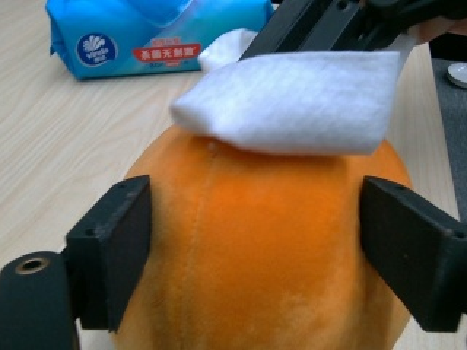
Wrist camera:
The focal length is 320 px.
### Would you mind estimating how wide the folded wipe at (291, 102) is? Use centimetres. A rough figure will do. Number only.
3

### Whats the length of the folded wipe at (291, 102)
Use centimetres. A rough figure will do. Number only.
6

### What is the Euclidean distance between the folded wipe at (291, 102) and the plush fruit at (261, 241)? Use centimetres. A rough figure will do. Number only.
3

